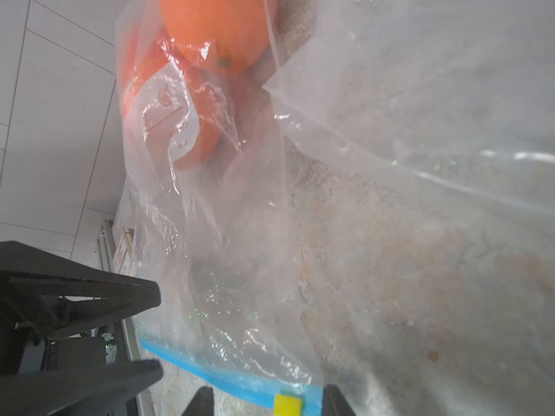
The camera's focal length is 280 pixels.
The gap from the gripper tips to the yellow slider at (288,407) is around 5.0 cm.
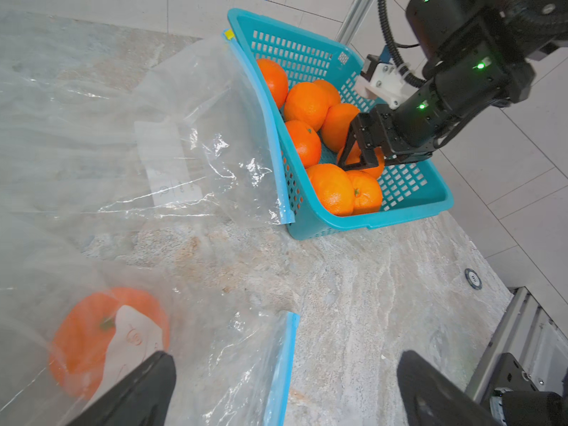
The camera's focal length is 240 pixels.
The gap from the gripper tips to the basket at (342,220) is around 16.3 cm.
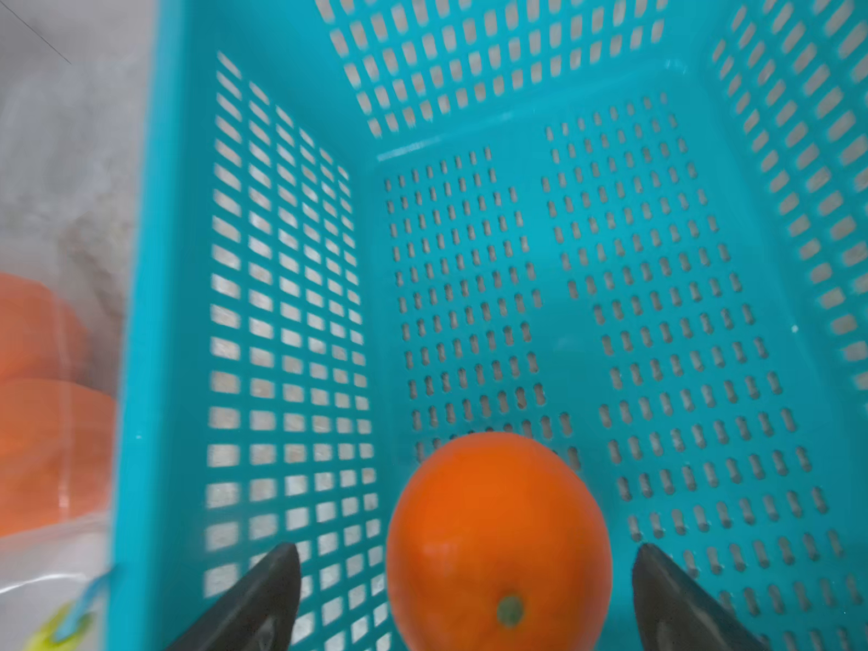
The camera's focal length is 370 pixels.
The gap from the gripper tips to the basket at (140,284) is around 11.8 cm.
